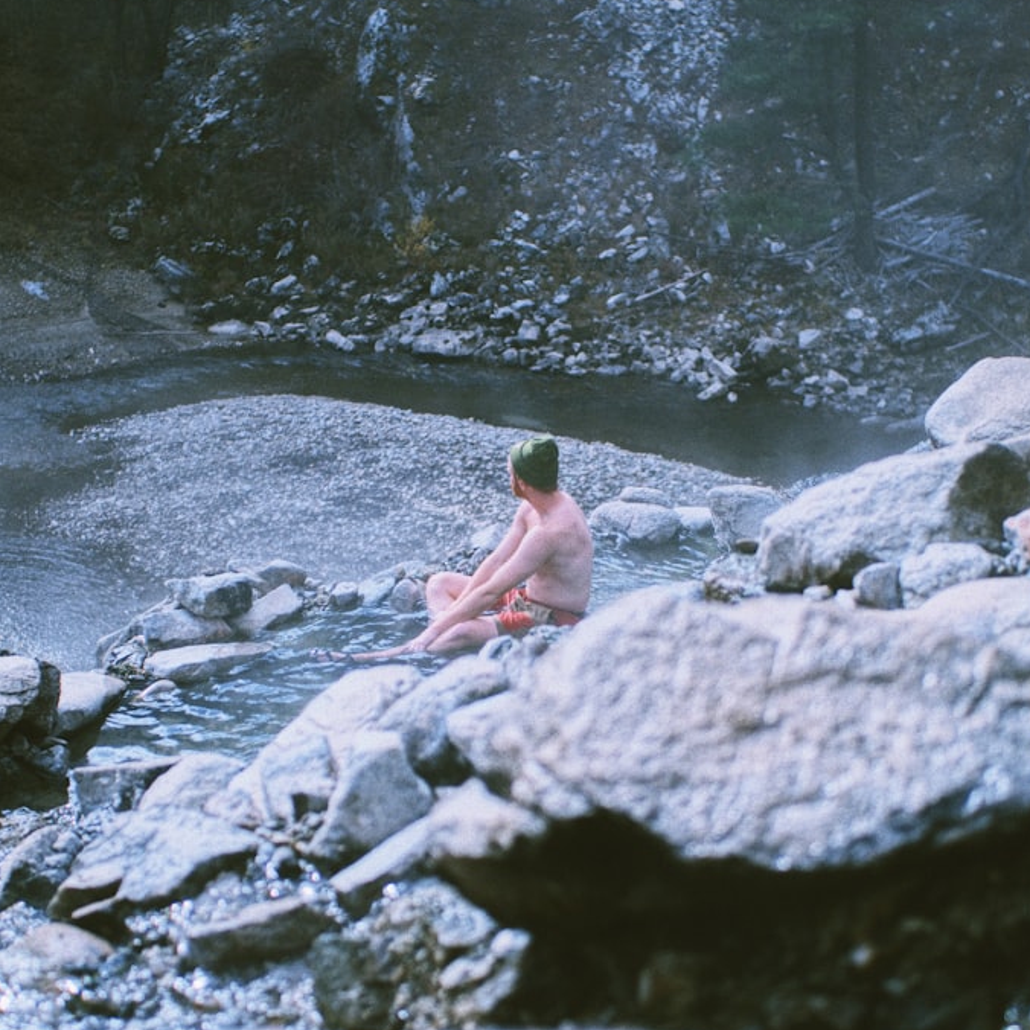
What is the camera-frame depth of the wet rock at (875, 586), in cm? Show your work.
Opposite edges: (852, 585), (902, 585)
True size across the view ≈ 20.7 cm
Apparent size = 902 - 852 = 50 px
Focal length ≈ 1160 px
Depth = focal length × true size / apparent size = 1160 × 20.7 / 50 = 480.2 cm
